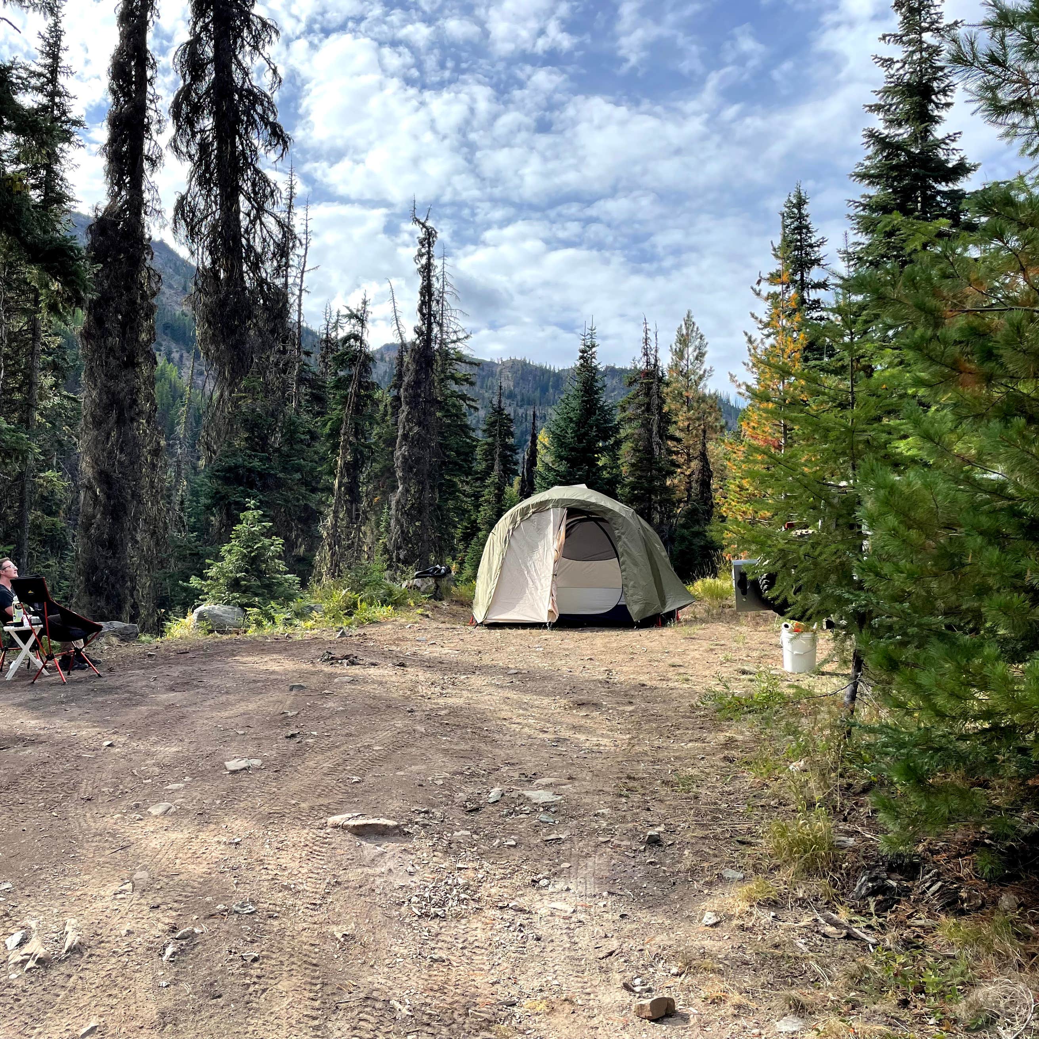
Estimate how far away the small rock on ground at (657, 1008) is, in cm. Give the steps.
Endpoints: (634, 1013), (675, 1003)
Actual span ≈ 13.9 cm
Span in the image = √((675 - 634)² + (1013 - 1003)²) = 42 px
Focal length ≈ 660 px
Depth = focal length · actual span / span in the image = 660 · 13.9 / 42 = 218.4 cm
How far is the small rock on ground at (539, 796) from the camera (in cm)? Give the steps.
Endpoints: (524, 797), (562, 797)
Actual span ≈ 22.3 cm
Span in the image = 562 - 524 = 38 px
Depth = focal length · actual span / span in the image = 660 · 22.3 / 38 = 387.3 cm
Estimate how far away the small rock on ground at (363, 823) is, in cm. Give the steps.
Endpoints: (327, 825), (400, 825)
Actual span ≈ 36.9 cm
Span in the image = 400 - 327 = 73 px
Depth = focal length · actual span / span in the image = 660 · 36.9 / 73 = 333.6 cm
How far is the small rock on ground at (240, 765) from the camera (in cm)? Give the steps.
Endpoints: (224, 767), (262, 760)
Actual span ≈ 23.6 cm
Span in the image = √((262 - 224)² + (767 - 760)²) = 39 px
Depth = focal length · actual span / span in the image = 660 · 23.6 / 39 = 399.4 cm
